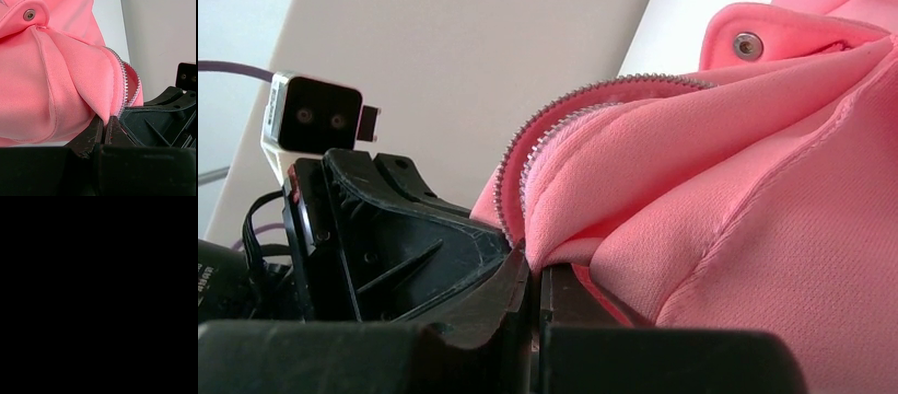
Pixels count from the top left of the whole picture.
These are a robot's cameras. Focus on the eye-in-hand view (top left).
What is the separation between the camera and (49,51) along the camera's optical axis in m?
0.152

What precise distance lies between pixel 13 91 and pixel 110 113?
3.41 inches

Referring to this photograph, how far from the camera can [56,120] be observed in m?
0.140

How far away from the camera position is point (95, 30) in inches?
19.61

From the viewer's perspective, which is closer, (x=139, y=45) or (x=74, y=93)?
(x=74, y=93)

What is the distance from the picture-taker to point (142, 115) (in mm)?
179

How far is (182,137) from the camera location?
0.649 feet

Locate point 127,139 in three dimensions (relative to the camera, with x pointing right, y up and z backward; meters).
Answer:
(0.016, -0.022, -0.091)

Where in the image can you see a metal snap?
(29, 14)

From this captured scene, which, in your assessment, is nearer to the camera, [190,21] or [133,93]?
[133,93]

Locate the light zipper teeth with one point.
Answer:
[125, 82]

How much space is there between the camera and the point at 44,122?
152 mm

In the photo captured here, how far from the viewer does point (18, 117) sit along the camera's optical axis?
15.3 centimetres

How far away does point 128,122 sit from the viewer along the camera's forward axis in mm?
171

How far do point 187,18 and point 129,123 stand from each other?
62.1 cm

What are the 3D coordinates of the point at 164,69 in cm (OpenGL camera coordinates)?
(26.4, 11.2, -67.5)

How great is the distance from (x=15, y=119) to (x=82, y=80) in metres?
0.068

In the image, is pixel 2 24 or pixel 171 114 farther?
pixel 171 114

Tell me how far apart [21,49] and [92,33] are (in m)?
0.336
